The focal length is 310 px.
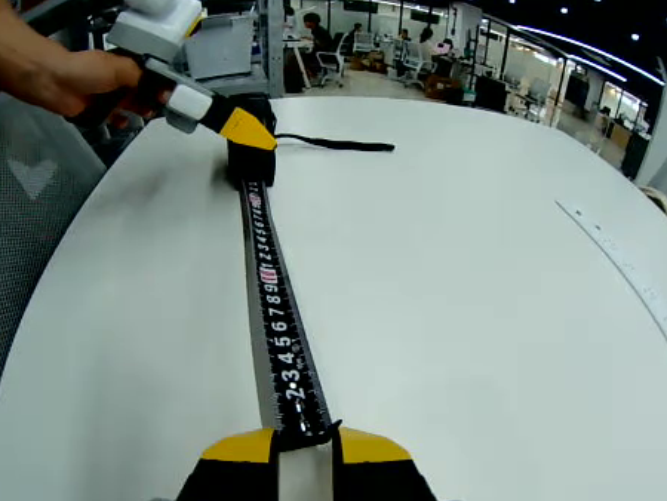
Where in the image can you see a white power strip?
(630, 288)

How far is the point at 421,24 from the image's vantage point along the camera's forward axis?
15.892 feet

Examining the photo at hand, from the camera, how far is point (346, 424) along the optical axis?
131mm

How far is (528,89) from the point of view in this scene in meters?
4.286

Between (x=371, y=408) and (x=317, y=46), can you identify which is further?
(x=317, y=46)

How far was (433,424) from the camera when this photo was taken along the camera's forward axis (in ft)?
0.433

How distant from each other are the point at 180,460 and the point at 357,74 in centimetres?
609.4

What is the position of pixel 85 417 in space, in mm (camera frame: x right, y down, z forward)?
(-134, 88, 111)

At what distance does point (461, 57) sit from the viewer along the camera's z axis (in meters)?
4.353

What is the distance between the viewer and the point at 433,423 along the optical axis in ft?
0.436

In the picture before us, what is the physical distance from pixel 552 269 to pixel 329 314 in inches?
8.16

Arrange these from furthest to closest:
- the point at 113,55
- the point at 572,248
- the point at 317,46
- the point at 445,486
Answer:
the point at 317,46 → the point at 572,248 → the point at 113,55 → the point at 445,486

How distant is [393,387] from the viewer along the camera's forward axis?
148 mm

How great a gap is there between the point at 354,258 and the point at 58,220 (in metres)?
0.340

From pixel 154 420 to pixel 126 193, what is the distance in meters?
0.266

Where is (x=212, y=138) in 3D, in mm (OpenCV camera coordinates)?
(-170, -166, 409)

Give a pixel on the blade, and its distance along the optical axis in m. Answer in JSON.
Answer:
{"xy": [277, 320], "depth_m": 0.163}

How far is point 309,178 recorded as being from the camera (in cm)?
31.3

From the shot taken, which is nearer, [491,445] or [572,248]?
[491,445]
